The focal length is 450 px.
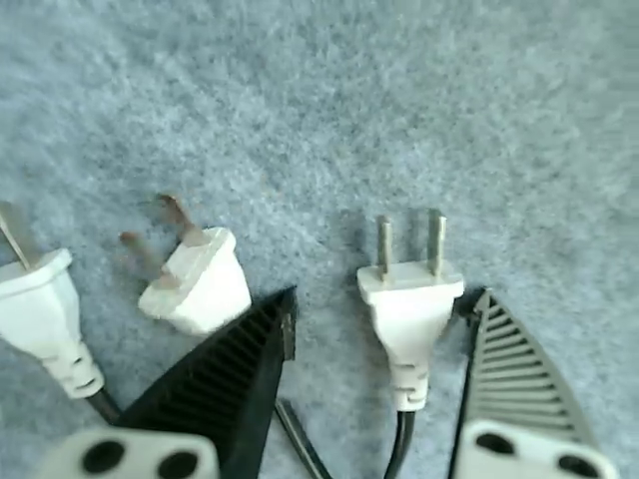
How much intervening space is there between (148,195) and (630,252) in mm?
122

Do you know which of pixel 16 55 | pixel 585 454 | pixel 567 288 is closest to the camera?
pixel 585 454

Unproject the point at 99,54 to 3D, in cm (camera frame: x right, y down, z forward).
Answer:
(-4.7, -3.9, 9.6)

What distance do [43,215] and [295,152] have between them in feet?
0.206

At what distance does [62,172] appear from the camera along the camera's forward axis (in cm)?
10.5

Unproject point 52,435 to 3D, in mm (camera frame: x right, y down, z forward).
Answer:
(-81, 59, 136)

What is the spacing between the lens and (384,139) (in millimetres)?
104

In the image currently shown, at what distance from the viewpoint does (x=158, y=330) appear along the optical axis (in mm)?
122

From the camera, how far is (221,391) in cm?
9.1

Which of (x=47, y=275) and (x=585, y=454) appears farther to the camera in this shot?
(x=47, y=275)

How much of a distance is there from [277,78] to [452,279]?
0.204 feet

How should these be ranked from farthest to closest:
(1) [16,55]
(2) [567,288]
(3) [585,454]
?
(2) [567,288]
(1) [16,55]
(3) [585,454]

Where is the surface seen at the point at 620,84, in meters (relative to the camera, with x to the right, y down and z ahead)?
(0.067, -0.035, 0.100)

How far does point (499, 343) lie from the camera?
0.329 ft

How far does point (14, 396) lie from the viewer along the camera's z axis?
0.130 metres

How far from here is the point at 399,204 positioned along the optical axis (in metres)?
0.110

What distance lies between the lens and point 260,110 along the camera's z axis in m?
0.101

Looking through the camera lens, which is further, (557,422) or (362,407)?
(362,407)

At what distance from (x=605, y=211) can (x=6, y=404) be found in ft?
0.565

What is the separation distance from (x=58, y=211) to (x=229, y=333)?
5.1cm

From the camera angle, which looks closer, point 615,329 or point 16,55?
point 16,55

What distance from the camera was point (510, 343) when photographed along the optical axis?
3.95 inches

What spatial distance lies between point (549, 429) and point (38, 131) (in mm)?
120
